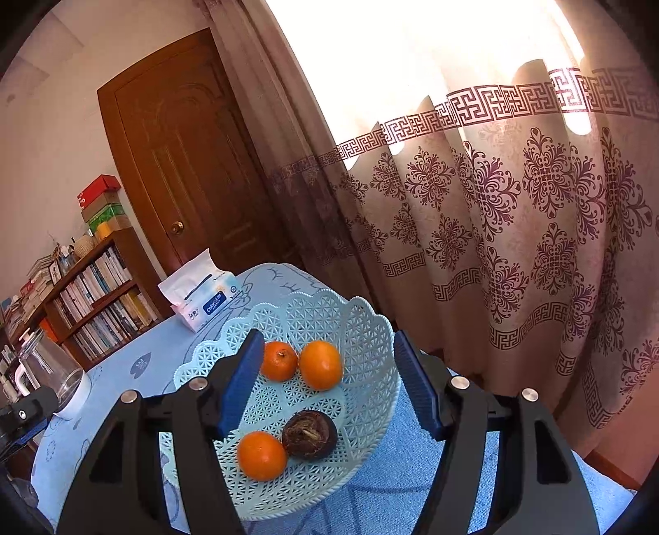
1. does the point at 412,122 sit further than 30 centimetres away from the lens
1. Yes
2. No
1. Yes
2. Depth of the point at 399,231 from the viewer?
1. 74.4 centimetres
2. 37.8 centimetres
1. 74.4 centimetres
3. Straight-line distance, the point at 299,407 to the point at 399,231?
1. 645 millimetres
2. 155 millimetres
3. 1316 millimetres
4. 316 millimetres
1. 645 millimetres
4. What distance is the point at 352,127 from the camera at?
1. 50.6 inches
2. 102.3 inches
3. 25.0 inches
3. 25.0 inches
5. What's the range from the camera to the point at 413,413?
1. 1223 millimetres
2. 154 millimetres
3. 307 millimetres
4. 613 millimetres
2. 154 millimetres
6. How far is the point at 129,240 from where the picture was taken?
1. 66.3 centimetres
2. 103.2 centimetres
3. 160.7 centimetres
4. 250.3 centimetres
2. 103.2 centimetres
